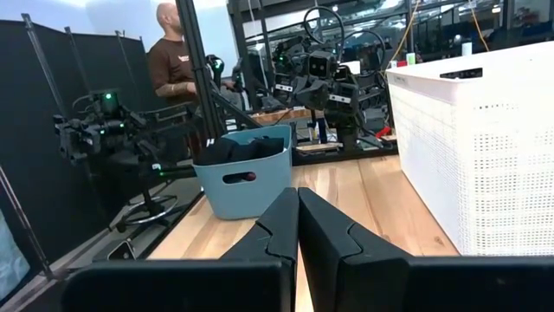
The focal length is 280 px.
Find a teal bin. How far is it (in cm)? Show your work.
Location: (241, 199)
Endpoints: (200, 181), (290, 167)
Apparent span = sqrt((290 - 200)^2 + (181 - 167)^2) = 91 px
Actual span ≈ 16.7 cm
Distance = focal length * actual span / apparent span = 280 * 16.7 / 91 = 51.4 cm
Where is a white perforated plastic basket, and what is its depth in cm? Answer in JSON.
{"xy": [473, 122], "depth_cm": 26.3}
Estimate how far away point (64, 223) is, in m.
2.240
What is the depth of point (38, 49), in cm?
210.8
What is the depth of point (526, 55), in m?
0.526
